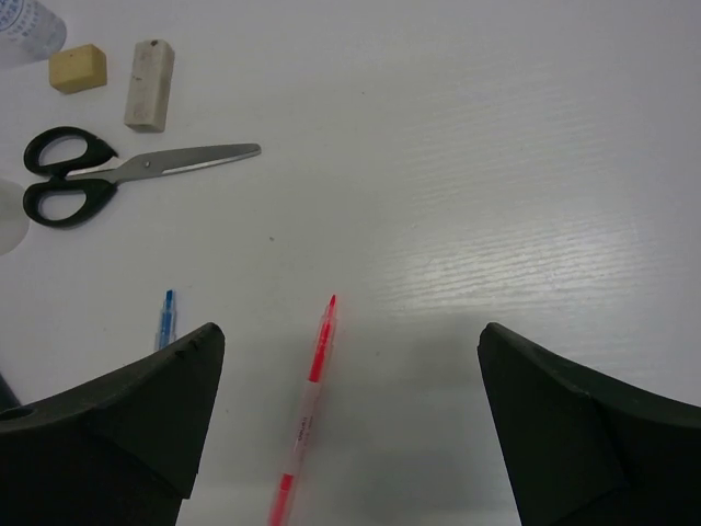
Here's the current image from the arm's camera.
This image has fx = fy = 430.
> Which side edge of the image is the red pen at [312, 386] not nearer to than the beige eraser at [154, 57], right or left?
left
> Would pushing the red pen at [312, 386] to the left, as seen from the camera, move it toward the beige eraser?
yes
> Reading the photo as a north-up map, which of the beige eraser or the red pen at [312, 386] would you reach first when walking in from its northern edge?
the beige eraser
> If this picture were rotated 90 degrees clockwise, which of the blue pen at [167, 331] or the beige eraser would be further left?
the blue pen
